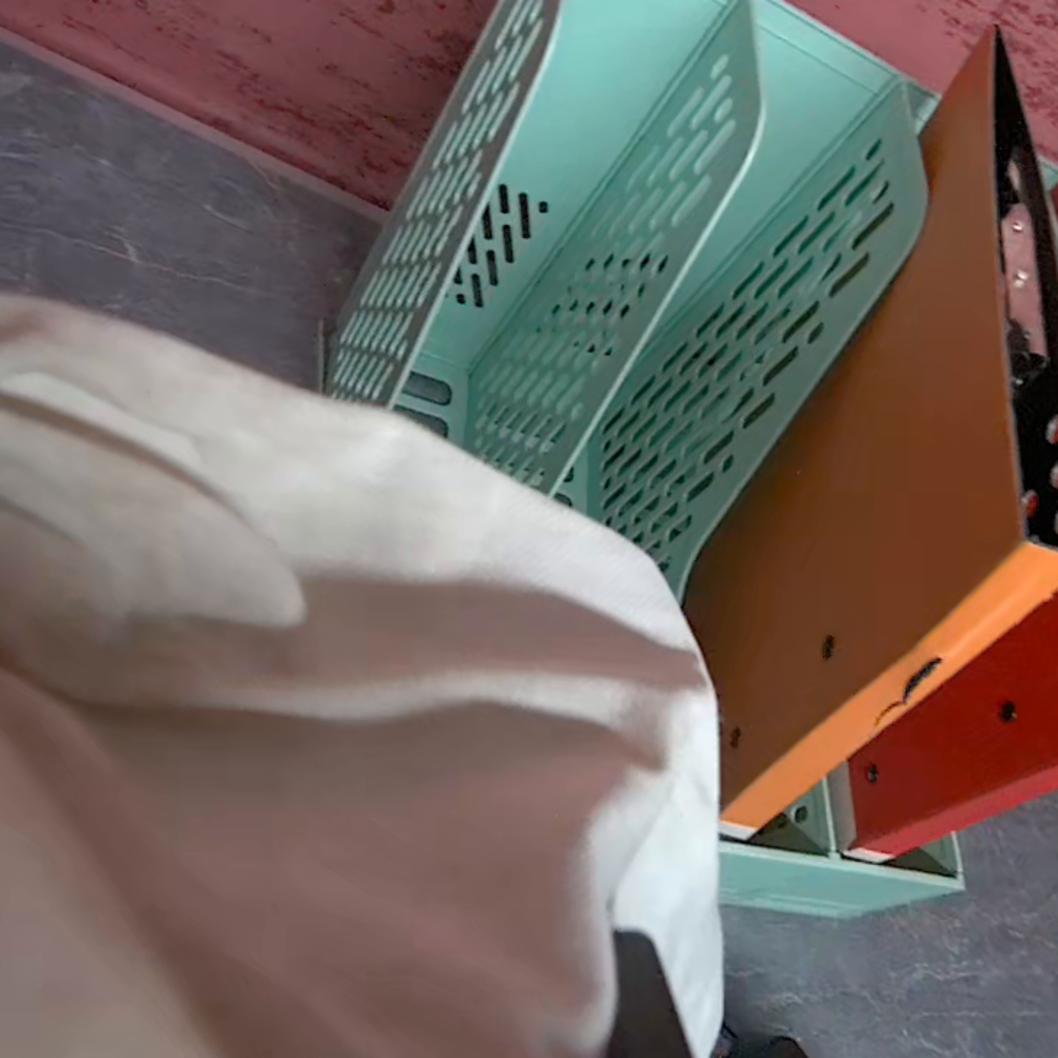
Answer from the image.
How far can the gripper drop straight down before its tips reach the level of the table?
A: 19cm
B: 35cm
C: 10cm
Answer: B
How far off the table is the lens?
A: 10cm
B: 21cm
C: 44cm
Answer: C
